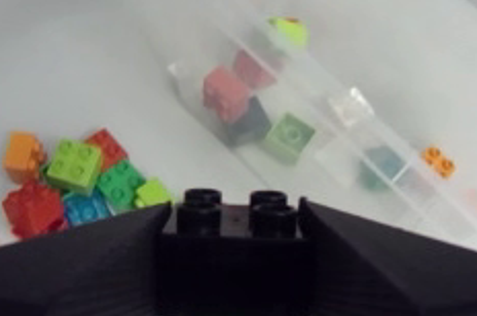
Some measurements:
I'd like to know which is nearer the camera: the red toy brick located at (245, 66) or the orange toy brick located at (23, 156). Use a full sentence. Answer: The red toy brick located at (245, 66) and the orange toy brick located at (23, 156) differ in depth, and the closer of them is the red toy brick.
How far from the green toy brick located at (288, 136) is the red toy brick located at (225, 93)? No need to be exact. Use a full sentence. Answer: A string stretched from the red toy brick located at (225, 93) to the green toy brick located at (288, 136) would measure 6 centimetres.
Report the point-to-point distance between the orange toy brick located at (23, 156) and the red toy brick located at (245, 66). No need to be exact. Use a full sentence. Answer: The real-world distance between the orange toy brick located at (23, 156) and the red toy brick located at (245, 66) is approximately 18 centimetres.
